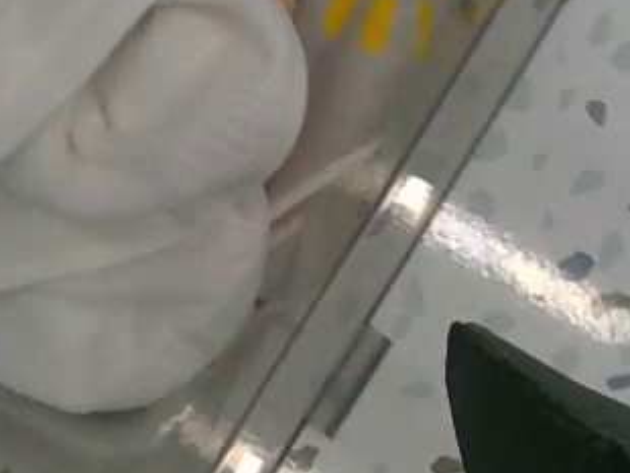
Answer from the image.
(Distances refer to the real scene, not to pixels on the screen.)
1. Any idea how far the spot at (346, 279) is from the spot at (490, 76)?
They're about 0.074 m apart.
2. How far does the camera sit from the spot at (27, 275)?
About 0.269 m from the camera.
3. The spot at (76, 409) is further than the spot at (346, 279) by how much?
0.051 m, approximately.
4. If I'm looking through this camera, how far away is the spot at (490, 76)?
It's roughly 0.237 m from the lens.
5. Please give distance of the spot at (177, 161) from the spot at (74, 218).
~0.038 m
